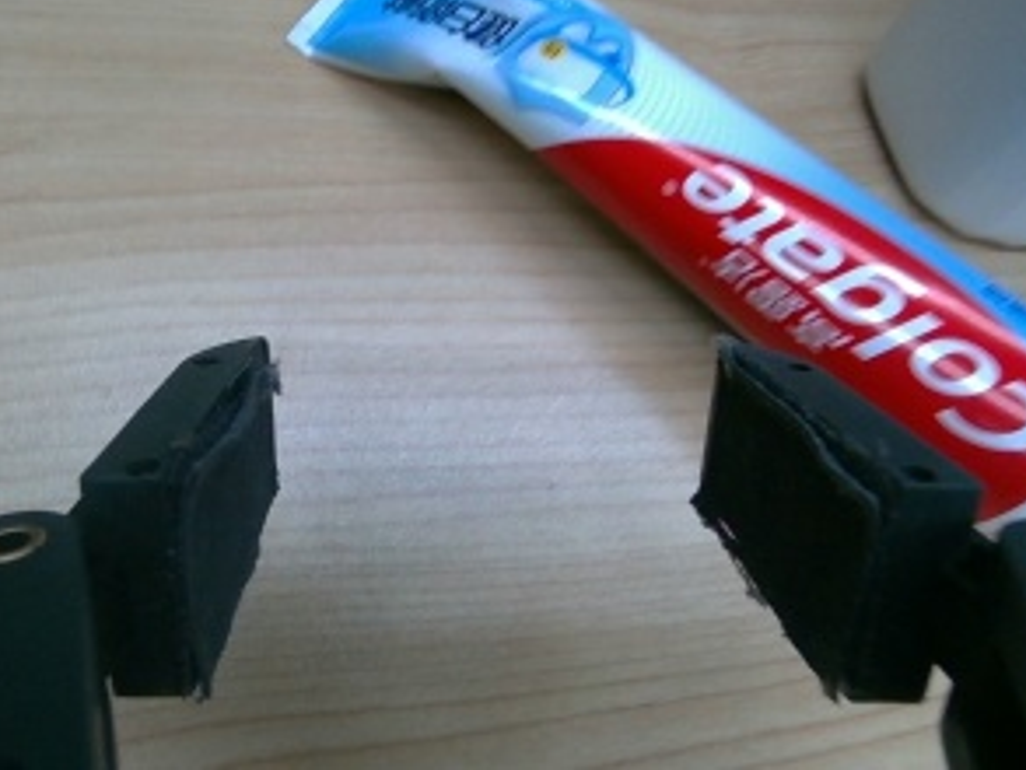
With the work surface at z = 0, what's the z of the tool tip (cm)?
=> 3.1
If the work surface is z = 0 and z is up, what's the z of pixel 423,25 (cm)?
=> 1.8
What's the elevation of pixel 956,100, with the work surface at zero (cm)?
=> 2.5
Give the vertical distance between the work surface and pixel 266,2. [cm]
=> 0.0
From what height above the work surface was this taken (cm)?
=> 13.2
